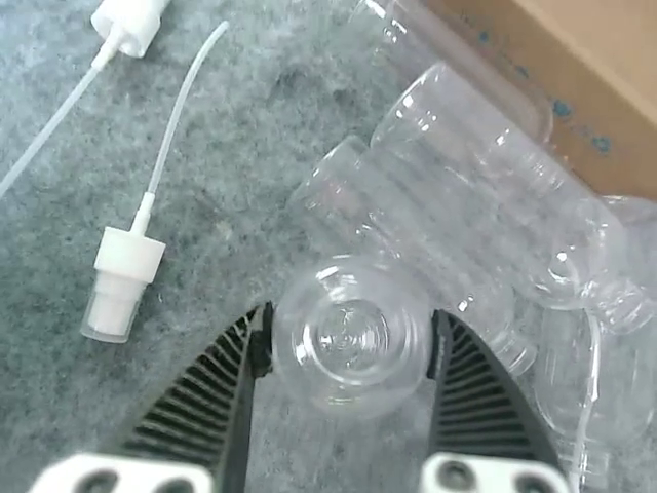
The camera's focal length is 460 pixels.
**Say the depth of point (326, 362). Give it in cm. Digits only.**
13.0

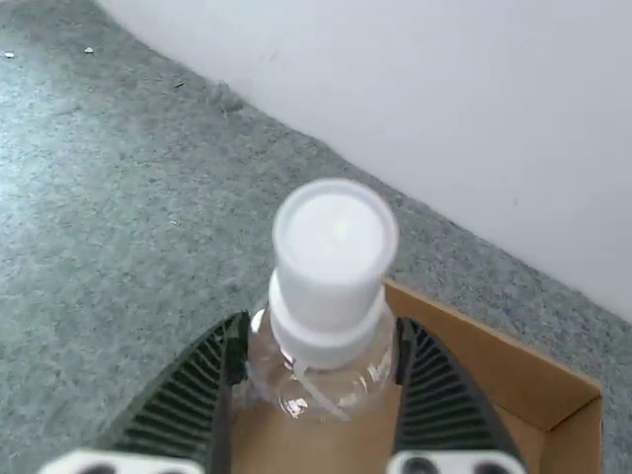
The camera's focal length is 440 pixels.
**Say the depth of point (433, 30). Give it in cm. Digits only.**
31.5

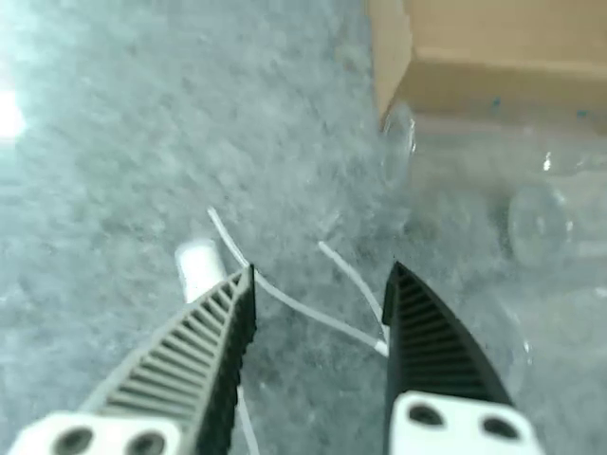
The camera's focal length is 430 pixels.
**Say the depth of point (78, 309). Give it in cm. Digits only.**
16.3

